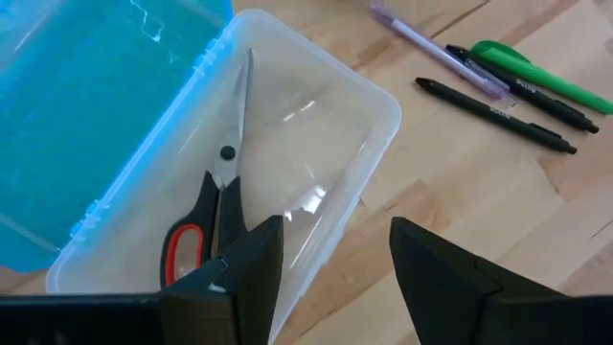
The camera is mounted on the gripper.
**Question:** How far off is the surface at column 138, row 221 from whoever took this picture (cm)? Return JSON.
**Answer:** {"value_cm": 22.1}

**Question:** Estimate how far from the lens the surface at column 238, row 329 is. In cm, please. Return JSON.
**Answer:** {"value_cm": 6.0}

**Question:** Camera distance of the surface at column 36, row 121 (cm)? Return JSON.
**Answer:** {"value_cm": 22.8}

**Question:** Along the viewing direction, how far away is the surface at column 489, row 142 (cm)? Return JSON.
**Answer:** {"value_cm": 25.7}

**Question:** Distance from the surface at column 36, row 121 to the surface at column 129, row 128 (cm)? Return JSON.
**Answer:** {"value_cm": 6.7}

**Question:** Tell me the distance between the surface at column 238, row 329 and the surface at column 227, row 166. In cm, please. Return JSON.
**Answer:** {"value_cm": 18.1}

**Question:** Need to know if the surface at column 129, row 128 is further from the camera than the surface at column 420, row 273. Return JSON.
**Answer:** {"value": true}

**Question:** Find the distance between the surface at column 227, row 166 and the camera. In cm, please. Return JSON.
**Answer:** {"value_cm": 23.1}

